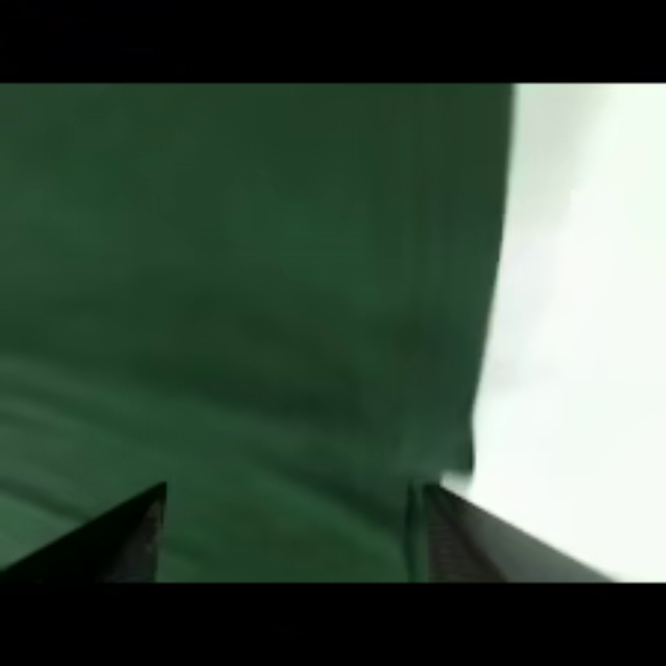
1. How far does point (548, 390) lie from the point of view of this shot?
20.6 centimetres
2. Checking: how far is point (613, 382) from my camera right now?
19.6 centimetres
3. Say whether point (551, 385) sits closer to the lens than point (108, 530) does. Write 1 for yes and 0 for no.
0
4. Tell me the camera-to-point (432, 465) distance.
24.3 centimetres
